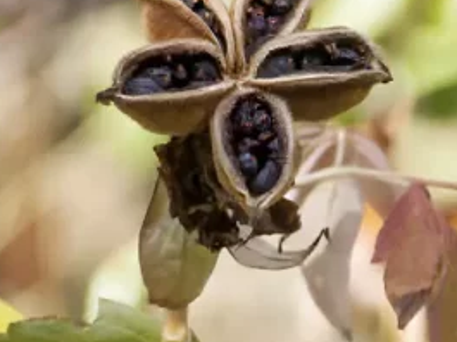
- How far is it from the seed pod husk located at <318, 71> over to the sunlit leaf located at <69, 339>?
- 8.1 cm
- Does the brown leaf located at <450, 327> lie beyond 100 cm of the camera?
- nope
- Where along the depth axis is the seed pod husk located at <318, 71>, counting from the camera?
- 38.0 cm
- Checking: how far is the star-shaped seed pod located at <242, 71> from the brown leaf located at <450, 327>?
- 7.8 cm
- Give me the depth of the sunlit leaf located at <69, 339>.
- 38.7 cm
- What is the Euclidean distance between the point at <423, 275> and the point at <221, 85>?
- 6.6 cm
